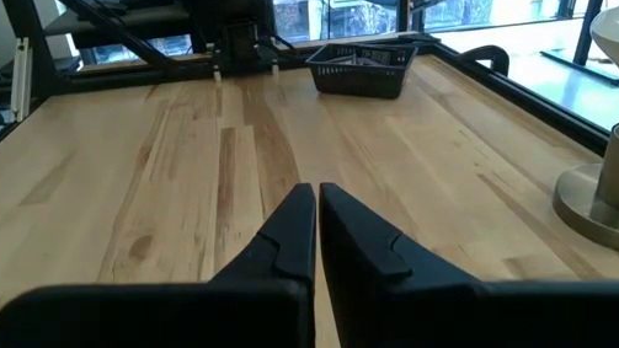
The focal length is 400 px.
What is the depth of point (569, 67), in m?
3.01
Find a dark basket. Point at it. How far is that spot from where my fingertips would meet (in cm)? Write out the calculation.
Where the fingertips would meet: pixel (324, 197), depth ≈ 10.9 cm
Dark basket: pixel (341, 79), depth ≈ 61.4 cm
Forward = object depth - fingertip depth = 61.4 - 10.9 = 50.5 cm
Right of the fingertips ≈ 7.4 cm
Down from the fingertips ≈ -9.6 cm
Straight-line distance = √(forward² + right² + down²) = √(50.5² + 7.4² + (-9.6)²) = 51.9 cm
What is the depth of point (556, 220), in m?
0.34
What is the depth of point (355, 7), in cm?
333.1
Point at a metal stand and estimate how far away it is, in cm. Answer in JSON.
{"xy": [612, 202], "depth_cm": 32.5}
